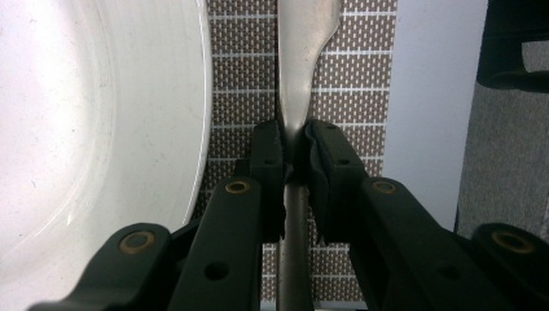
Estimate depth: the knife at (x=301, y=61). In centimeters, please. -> 9.0 cm
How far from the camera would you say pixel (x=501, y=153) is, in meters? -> 0.677 m
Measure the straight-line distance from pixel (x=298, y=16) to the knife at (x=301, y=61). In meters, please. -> 0.014 m
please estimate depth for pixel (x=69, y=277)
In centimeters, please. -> 10.1 cm
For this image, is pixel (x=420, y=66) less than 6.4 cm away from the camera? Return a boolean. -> false
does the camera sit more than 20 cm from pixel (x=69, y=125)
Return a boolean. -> false
